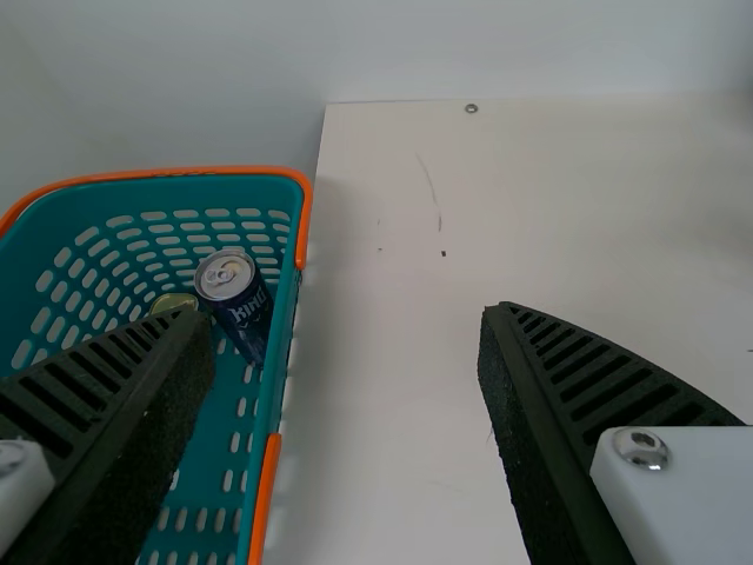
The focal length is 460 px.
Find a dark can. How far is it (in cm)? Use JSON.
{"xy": [228, 283], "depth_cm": 40.0}
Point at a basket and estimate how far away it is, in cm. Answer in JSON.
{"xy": [92, 246], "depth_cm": 46.8}
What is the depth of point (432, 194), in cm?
45.7
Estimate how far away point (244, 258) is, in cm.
41.4
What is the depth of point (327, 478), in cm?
32.0
